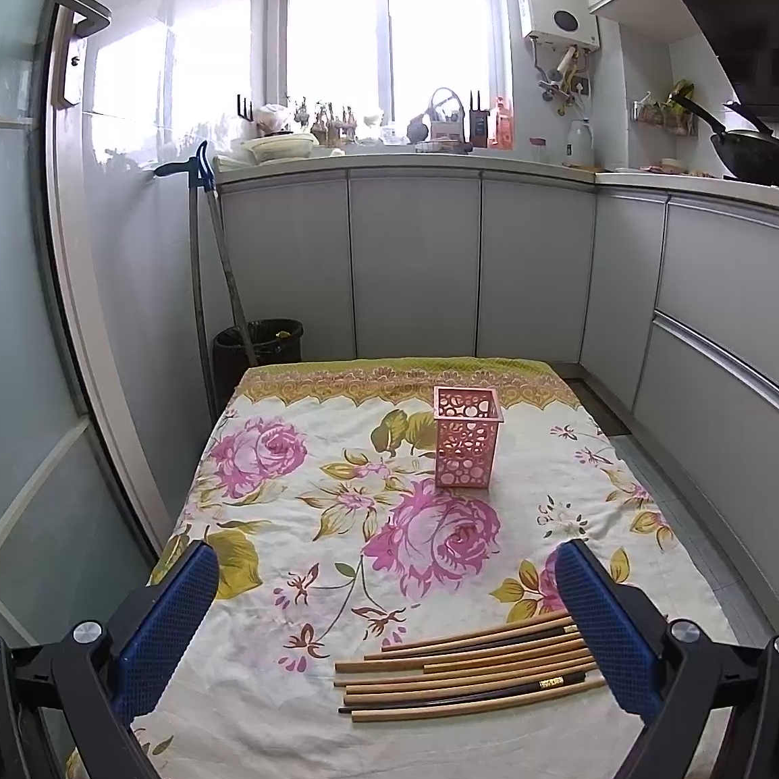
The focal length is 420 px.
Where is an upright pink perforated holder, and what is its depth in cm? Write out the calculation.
Pixel: (465, 445)
Edge pixels: (468, 387), (468, 488)
Span in pixels = 488 - 387 = 101 px
Physical span ≈ 12.3 cm
Distance from the camera = focal length * physical span / span in pixels = 420 * 12.3 / 101 = 51.1 cm
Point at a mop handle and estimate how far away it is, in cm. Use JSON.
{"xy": [196, 260], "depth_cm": 76.8}
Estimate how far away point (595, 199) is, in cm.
109.3
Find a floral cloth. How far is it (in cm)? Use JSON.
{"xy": [348, 529], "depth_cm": 44.3}
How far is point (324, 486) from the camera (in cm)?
50.5
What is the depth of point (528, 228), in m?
1.154
